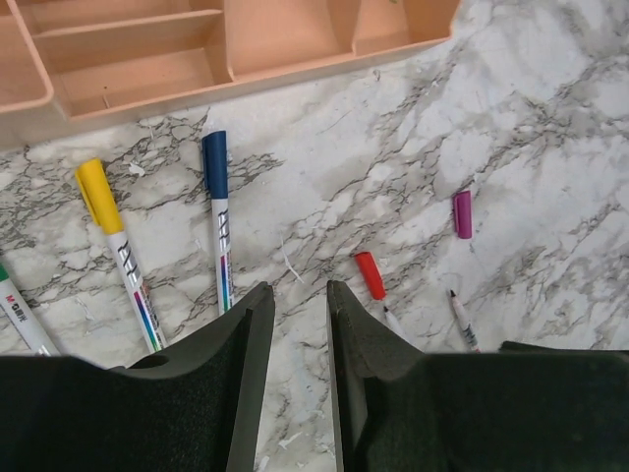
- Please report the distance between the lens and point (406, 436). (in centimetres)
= 4.1
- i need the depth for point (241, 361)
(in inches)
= 3.3
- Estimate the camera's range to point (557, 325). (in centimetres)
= 43.2
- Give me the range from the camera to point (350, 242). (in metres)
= 0.297
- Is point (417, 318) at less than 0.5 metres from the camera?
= Yep
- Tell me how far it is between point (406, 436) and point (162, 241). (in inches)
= 8.8
